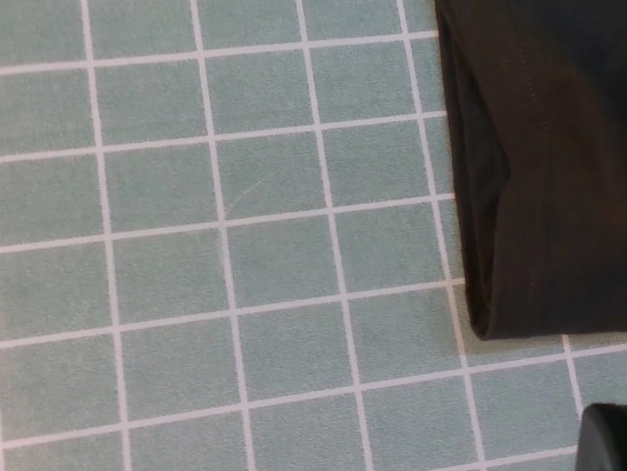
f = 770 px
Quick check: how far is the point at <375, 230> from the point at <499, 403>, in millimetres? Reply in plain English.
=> The 3D distance between the point at <375, 230> and the point at <499, 403> comes to 93 millimeters.
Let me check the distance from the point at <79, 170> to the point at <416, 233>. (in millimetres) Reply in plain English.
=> A straight line from the point at <79, 170> to the point at <416, 233> would be 150 millimeters long.
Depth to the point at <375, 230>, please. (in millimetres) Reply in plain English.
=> From the look of it, the point at <375, 230> is 346 millimeters from the camera.
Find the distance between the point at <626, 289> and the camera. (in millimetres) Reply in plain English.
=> From the viewpoint of this photo, the point at <626, 289> is 342 millimeters away.
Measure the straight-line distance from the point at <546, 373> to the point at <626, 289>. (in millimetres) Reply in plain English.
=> The distance separating the point at <546, 373> and the point at <626, 289> is roughly 53 millimeters.
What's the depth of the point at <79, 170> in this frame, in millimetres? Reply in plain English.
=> From the viewpoint of this photo, the point at <79, 170> is 344 millimeters away.
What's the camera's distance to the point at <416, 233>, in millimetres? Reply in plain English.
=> Seen from the camera, the point at <416, 233> lies at a depth of 347 millimeters.
